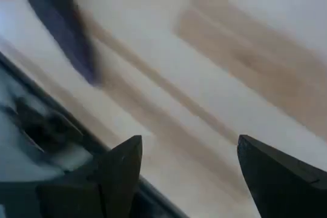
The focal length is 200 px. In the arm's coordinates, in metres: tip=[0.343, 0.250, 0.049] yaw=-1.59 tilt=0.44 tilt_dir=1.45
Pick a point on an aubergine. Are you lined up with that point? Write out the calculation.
Aubergine: at (67, 36)
Where the gripper would land: (215, 113)
Error right in the image ≈ -0.141 m
Error up in the image ≈ 0.059 m
Image right, in the arm's axes = (cos(yaw), sin(yaw)) = (cos(-1.59), sin(-1.59)) = (-0.019, -1.000)
Image up, in the arm's axes = (-sin(yaw), cos(yaw)) = (1.000, -0.019)
Move = error right × image right + error up × image up = -0.141 × (-0.019, -1.000) + 0.059 × (1.000, -0.019) = (0.062, 0.140) m
New position = tip + move = (0.343, 0.250) + (0.062, 0.140) = (0.405, 0.390) m
Distance to move = √(0.062² + 0.140²) = 0.153 m
Lined up (within 0.02 m)? 0.153 ≥ 0.02, so no
